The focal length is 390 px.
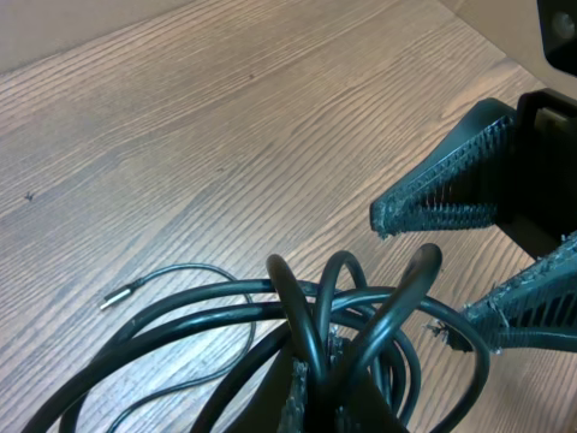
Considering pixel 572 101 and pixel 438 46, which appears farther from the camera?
pixel 438 46

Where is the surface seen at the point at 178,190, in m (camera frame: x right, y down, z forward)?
(-0.119, -0.028, 0.441)

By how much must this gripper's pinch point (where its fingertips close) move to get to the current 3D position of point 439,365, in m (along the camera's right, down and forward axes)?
(0.152, 0.124, 0.305)

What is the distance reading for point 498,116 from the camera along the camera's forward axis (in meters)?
0.161

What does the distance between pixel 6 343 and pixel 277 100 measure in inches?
15.20

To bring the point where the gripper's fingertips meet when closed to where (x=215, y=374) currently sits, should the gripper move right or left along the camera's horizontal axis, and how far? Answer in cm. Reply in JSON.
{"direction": "left", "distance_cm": 7.3}

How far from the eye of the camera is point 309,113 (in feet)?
1.726

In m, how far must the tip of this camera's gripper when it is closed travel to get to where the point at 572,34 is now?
0.137

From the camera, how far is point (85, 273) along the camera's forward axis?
0.385 m

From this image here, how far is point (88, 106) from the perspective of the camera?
470mm

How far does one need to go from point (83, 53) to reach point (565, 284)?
0.563 m

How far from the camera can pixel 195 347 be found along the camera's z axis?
0.371m

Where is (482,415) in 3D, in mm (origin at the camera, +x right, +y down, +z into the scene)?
(200, 206, 383)

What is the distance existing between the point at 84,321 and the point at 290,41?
457mm

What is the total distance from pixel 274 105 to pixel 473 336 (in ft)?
1.480

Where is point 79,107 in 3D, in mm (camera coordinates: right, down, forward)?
(-236, -124, 467)

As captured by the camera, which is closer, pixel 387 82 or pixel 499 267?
pixel 499 267

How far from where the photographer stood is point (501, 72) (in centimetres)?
65.1

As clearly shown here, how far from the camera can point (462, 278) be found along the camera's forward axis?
45.2 centimetres

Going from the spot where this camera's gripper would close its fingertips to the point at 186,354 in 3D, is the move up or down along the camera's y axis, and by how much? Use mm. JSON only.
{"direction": "down", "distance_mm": 92}

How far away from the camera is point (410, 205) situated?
6.65 inches

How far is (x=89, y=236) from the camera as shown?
0.402 meters

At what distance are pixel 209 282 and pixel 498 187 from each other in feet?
0.967

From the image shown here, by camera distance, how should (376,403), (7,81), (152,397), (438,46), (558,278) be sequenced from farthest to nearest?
(438,46) → (7,81) → (152,397) → (558,278) → (376,403)

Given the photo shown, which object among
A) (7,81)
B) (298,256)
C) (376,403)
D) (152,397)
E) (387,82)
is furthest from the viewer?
(387,82)

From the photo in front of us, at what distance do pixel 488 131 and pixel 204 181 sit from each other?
13.44 inches

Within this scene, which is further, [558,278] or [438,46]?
[438,46]
